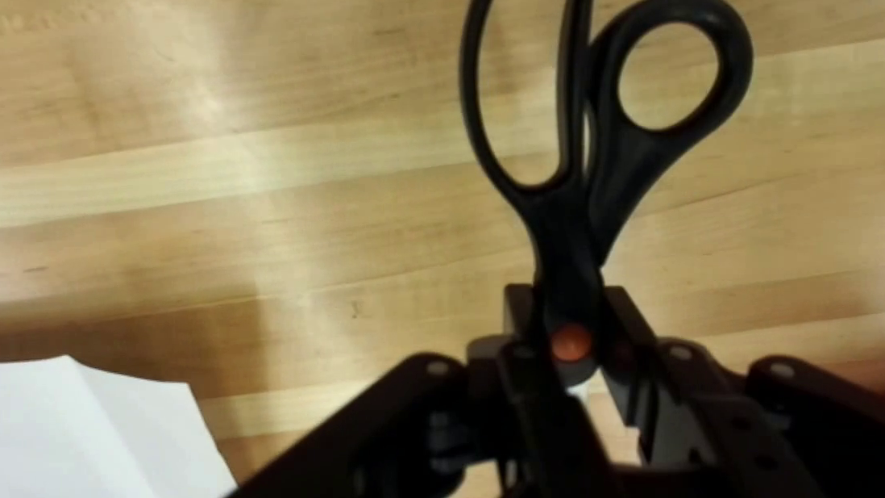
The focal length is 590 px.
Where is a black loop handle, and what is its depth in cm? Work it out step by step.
Location: (635, 151)
Endpoints: (589, 69), (685, 151)
Apparent size = sqrt((685 - 589)^2 + (151 - 69)^2) = 126 px
Real size: about 3.3 cm
Distance from the camera = focal length * real size / apparent size = 590 * 3.3 / 126 = 15.5 cm
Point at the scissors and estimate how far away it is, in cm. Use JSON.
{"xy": [575, 210], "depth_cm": 15.1}
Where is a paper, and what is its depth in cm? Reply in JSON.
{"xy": [87, 470], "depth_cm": 31.1}
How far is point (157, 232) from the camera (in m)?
0.28
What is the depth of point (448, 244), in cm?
28.1
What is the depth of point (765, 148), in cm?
26.5
